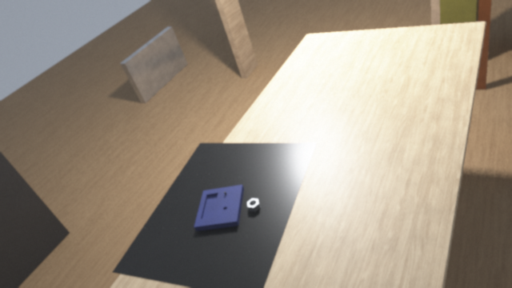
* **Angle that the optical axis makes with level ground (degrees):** 35°
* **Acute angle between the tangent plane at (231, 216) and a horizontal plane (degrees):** 0°
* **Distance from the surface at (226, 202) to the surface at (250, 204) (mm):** 71 millimeters
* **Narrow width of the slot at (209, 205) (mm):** 36 millimeters
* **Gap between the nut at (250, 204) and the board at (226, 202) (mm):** 22 millimeters
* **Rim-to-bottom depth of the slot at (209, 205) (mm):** 9 millimeters
